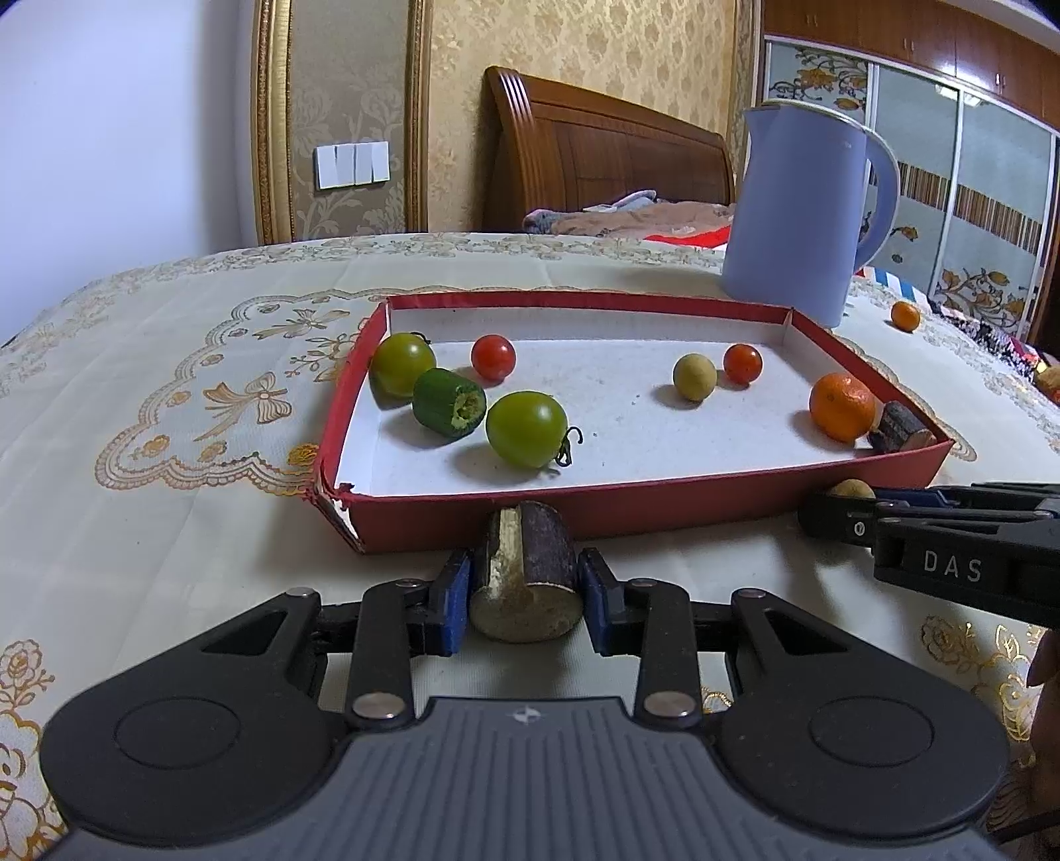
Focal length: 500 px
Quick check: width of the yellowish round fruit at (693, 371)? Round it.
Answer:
3 cm
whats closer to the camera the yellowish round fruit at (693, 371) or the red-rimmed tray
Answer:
The red-rimmed tray is nearer the lens.
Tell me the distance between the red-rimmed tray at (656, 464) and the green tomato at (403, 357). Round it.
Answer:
Around 14 cm.
